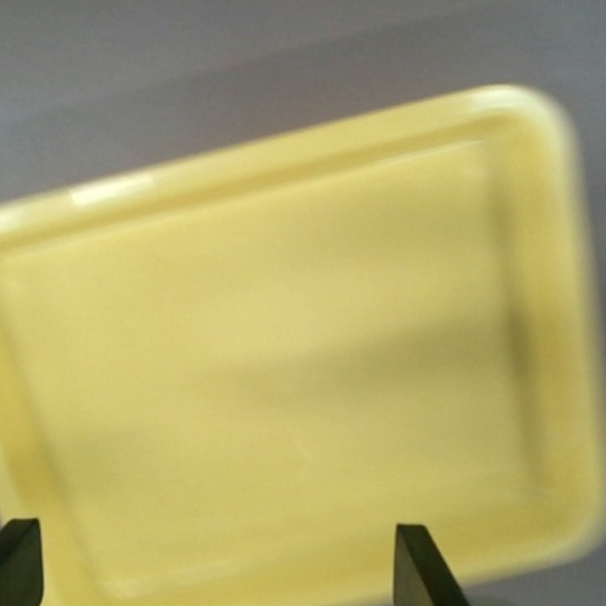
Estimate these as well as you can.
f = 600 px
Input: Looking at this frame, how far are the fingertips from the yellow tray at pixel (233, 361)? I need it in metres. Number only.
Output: 0.186
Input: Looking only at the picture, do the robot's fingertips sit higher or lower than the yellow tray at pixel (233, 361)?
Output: lower
